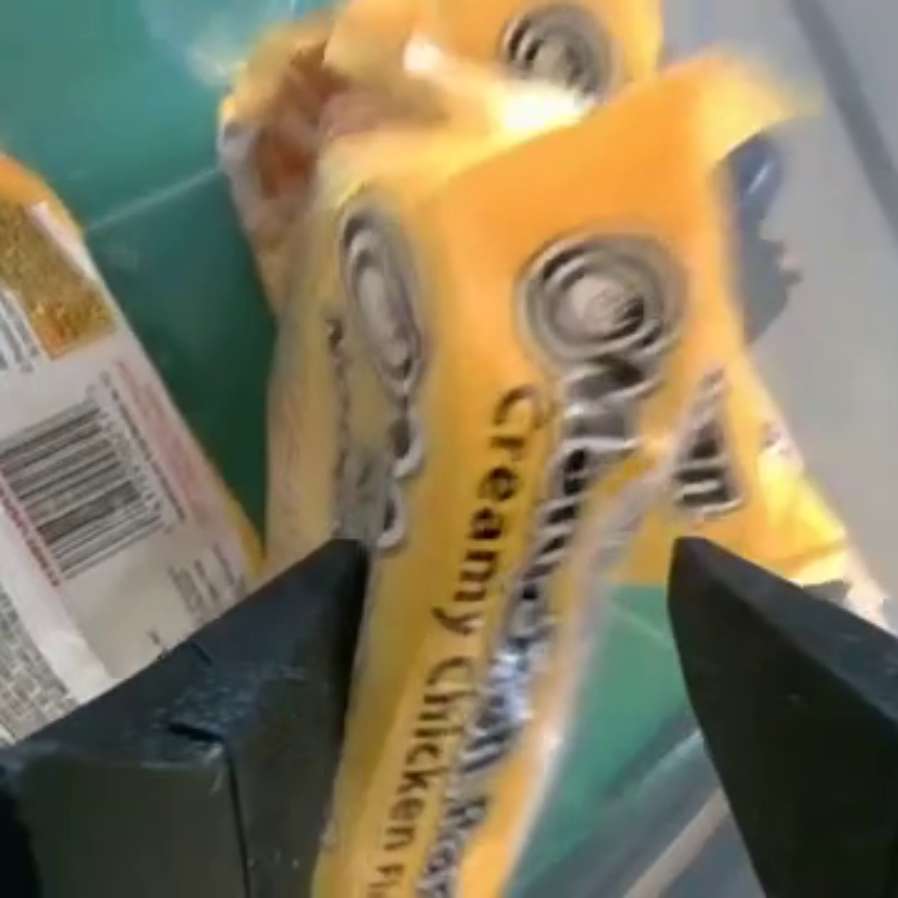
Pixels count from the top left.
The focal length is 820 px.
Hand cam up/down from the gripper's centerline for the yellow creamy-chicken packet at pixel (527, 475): up
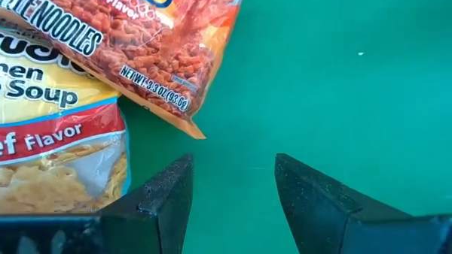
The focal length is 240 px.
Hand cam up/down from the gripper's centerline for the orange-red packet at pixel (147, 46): up
